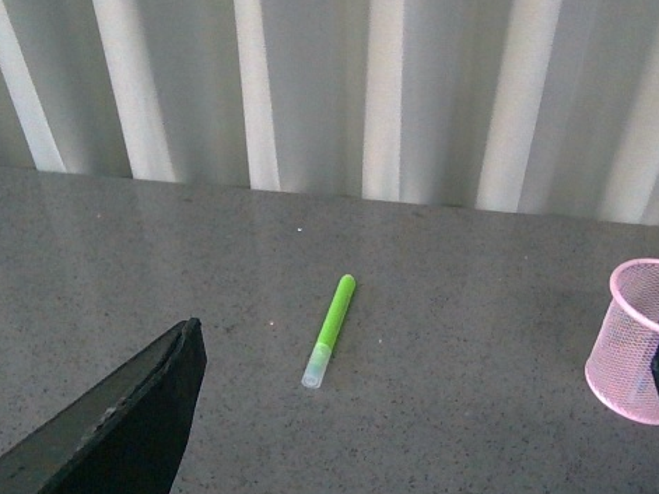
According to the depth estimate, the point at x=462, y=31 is 58 cm from the camera.
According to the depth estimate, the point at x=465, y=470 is 38 cm from the camera.
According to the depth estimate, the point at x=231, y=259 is 59 cm from the camera.
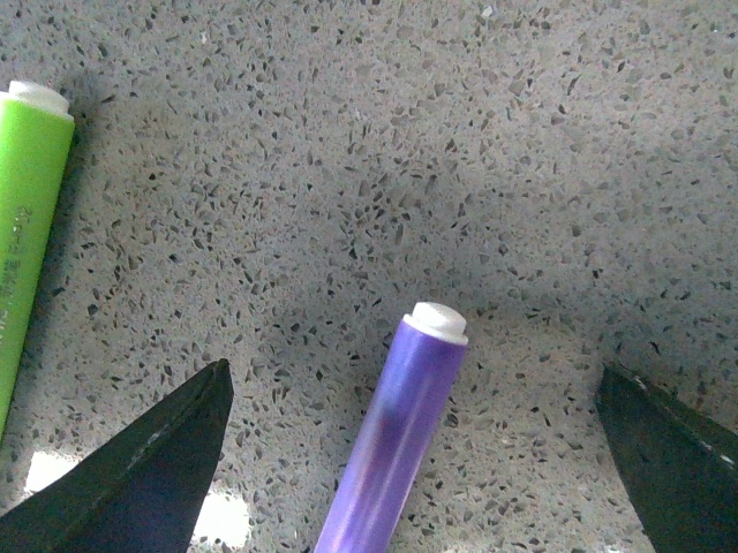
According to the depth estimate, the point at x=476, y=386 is 10 cm from the camera.
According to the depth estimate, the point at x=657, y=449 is 8 cm from the camera.
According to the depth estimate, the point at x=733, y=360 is 10 cm from the camera.
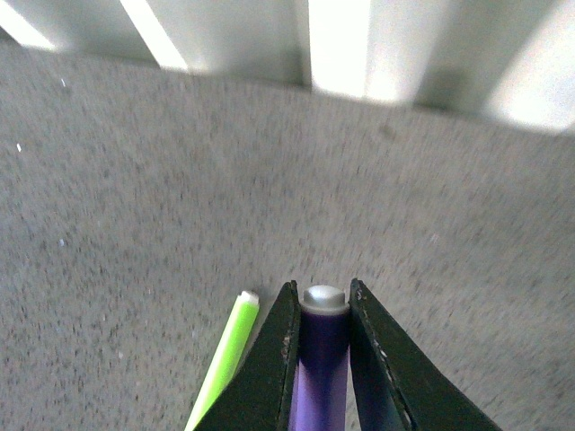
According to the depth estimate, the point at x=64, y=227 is 27 cm from the camera.
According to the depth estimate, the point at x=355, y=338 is 8 cm from the camera.
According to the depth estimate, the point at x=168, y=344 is 23 cm from the camera.
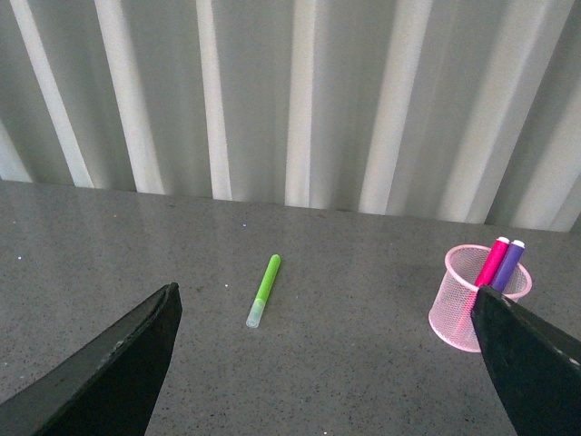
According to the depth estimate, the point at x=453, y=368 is 40 cm from the camera.
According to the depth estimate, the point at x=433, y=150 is 65 cm from the camera.
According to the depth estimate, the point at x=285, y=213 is 68 cm from the camera.
